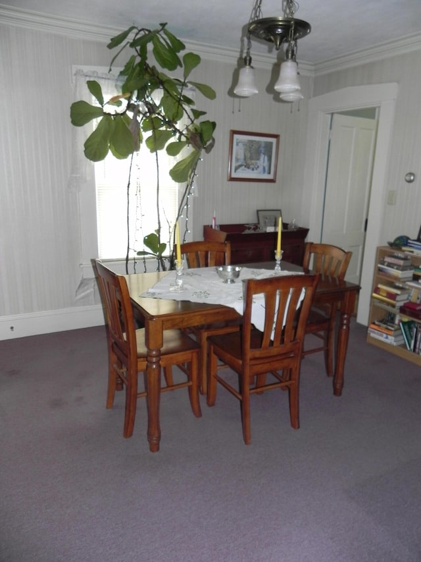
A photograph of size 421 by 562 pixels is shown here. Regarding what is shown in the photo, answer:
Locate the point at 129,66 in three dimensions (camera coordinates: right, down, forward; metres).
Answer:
(-0.60, -1.58, 3.13)

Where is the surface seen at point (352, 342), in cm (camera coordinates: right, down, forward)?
(126, 54, 375)

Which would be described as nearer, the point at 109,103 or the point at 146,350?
the point at 146,350

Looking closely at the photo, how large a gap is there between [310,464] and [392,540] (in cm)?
51

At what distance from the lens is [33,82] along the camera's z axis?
11.0 ft

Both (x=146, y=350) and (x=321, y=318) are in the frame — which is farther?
(x=321, y=318)

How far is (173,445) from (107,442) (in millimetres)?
357

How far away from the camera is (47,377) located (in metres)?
2.99

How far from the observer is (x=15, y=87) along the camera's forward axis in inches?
130

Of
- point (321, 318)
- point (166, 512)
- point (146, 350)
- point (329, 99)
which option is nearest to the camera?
point (166, 512)

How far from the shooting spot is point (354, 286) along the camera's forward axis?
270 cm

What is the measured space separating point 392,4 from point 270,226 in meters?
2.17

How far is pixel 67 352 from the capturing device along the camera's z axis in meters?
3.41

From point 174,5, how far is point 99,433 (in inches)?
114

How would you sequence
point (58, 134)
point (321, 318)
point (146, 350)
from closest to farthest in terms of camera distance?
point (146, 350), point (321, 318), point (58, 134)

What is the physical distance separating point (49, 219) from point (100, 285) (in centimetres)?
155

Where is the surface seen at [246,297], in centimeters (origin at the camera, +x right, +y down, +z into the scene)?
(17, 8, 204)

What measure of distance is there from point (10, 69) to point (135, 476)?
3.06m

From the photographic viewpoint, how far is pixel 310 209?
4.73 meters

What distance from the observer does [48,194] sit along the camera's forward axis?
3574mm

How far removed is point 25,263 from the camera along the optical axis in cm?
361

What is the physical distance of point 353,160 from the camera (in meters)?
4.75
